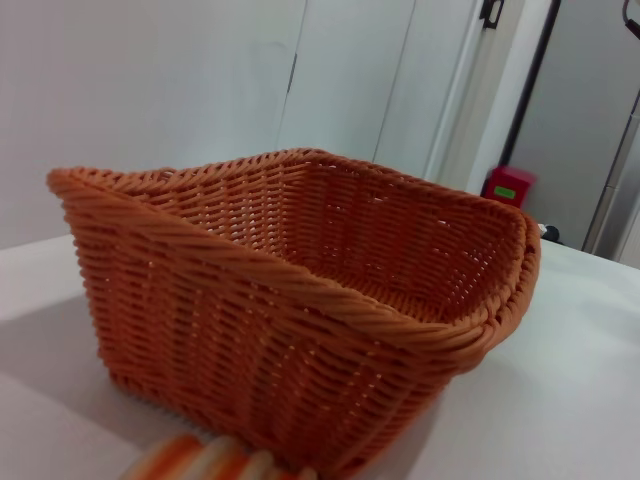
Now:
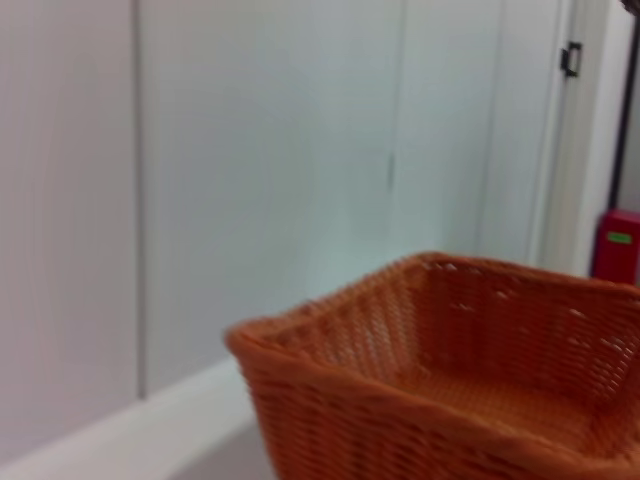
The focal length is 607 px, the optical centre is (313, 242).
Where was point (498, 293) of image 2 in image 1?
[373, 197]
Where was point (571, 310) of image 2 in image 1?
[439, 220]
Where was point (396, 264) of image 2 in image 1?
[275, 153]
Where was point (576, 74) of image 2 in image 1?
[494, 26]
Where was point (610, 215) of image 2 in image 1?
[500, 171]
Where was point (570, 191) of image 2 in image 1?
[470, 142]
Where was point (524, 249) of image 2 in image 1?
hidden
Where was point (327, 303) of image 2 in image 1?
[189, 175]
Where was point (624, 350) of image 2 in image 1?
[482, 262]
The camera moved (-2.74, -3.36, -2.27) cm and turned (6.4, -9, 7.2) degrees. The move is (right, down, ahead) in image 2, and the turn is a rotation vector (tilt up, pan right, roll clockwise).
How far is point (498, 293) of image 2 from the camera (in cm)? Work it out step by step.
Same point in image 1: (373, 197)
Lens distortion: small
Corrected for the turn = (373, 197) rotated by (-6.4, 9, -7.2) degrees = (469, 251)
Parallax in y = 251 - 293 = -42 px
Pixels from centre = 251 - 242 = 9 px
Depth = (focal length * move down - pixels from centre * move ahead) / parallax = (607 * (-3.36) - 9 * (-2.27)) / (-42) = (-2039.52 - (-20.43)) / (-42) = -2019.09 / (-42) = 48.1 cm
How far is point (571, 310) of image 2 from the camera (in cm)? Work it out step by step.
Same point in image 1: (439, 220)
Lens distortion: small
Corrected for the turn = (439, 220) rotated by (-6.4, 9, -7.2) degrees = (543, 266)
Parallax in y = 266 - 310 = -44 px
Pixels from centre = 266 - 242 = 24 px
Depth = (focal length * move down - pixels from centre * move ahead) / parallax = (607 * (-3.36) - 24 * (-2.27)) / (-44) = (-2039.52 - (-54.48)) / (-44) = -1985.04 / (-44) = 45.1 cm
